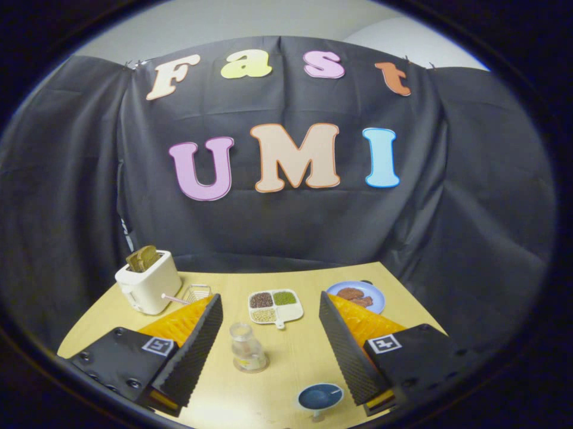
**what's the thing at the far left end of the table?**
a white toaster

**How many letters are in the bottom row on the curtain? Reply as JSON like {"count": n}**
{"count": 3}

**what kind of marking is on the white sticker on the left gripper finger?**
a black square fiducial-style tag

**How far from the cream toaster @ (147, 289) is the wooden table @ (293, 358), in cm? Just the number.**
42.4

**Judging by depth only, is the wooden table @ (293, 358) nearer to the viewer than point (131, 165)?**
Yes.

